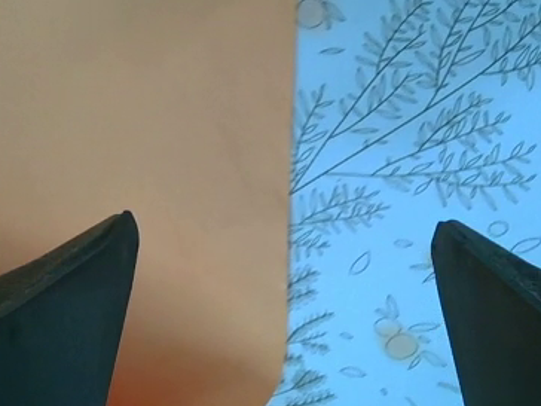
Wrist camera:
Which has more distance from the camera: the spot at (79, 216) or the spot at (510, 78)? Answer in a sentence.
Between the spot at (79, 216) and the spot at (510, 78), the one that lies farther from the camera is the spot at (79, 216).
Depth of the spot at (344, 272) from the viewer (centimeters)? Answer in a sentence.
The spot at (344, 272) lies at roughly 22.3 cm from the camera.
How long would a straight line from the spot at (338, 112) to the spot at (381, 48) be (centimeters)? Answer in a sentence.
Going straight from the spot at (338, 112) to the spot at (381, 48) covers 2.6 cm.
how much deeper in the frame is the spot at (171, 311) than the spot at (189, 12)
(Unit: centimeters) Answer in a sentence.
Measured from the camera, the spot at (171, 311) sits behind the spot at (189, 12) by 5.8 cm.
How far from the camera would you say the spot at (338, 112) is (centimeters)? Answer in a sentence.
From the viewpoint of this photo, the spot at (338, 112) is 19.6 cm away.
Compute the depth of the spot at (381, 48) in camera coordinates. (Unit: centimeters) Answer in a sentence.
The distance from the camera to the spot at (381, 48) is 18.4 cm.
